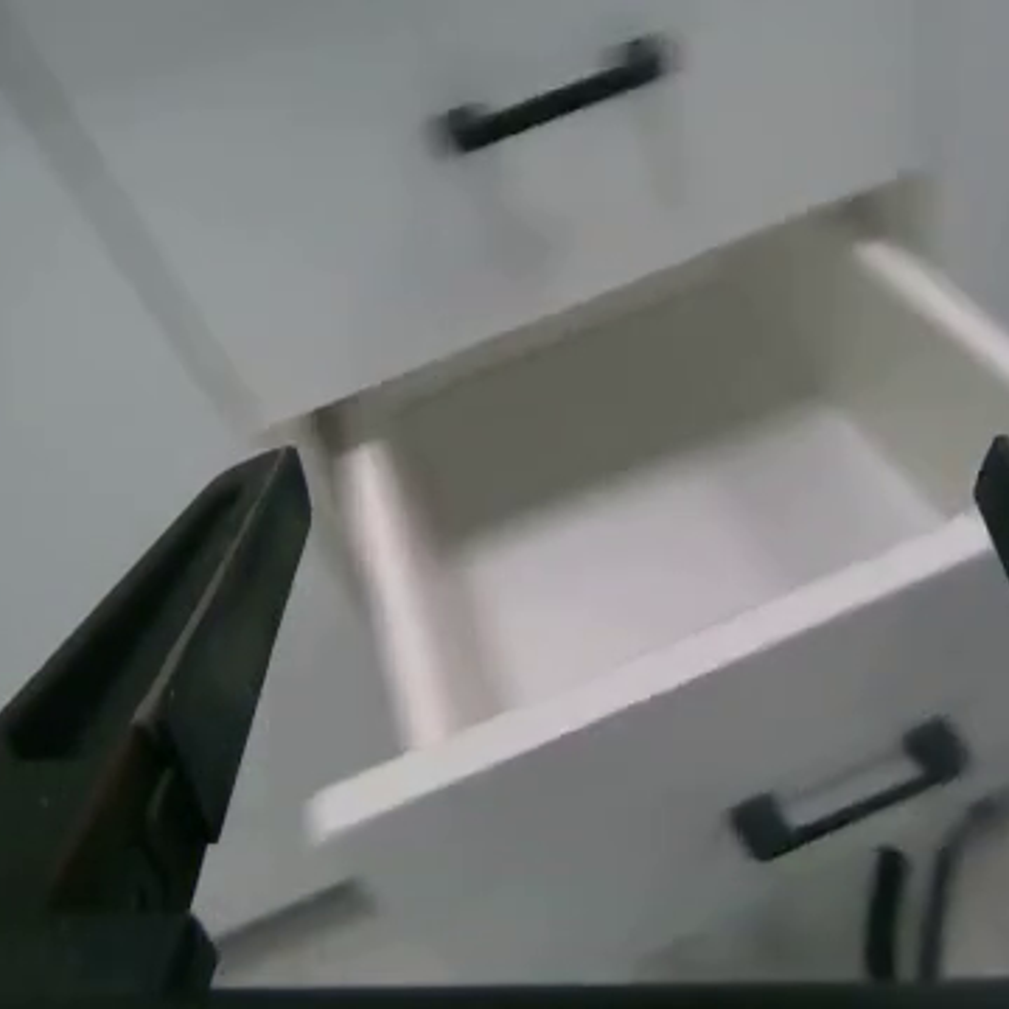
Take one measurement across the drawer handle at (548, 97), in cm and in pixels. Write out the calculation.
Physical span ≈ 10.2 cm
Edges: (444, 137), (669, 51)
Apparent span = √((669 − 444)² + (137 − 51)²) = 241 px
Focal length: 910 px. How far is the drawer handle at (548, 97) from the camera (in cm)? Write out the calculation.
Depth = focal length × physical span / apparent span = 910 × 10.2 / 241 = 38.5 cm
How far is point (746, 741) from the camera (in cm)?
31.3
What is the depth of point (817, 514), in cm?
55.6
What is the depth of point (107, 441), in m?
0.410
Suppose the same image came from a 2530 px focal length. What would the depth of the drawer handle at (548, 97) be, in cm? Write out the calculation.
Depth = focal length × physical span / apparent span = 2530 × 10.2 / 241 = 107.1 cm
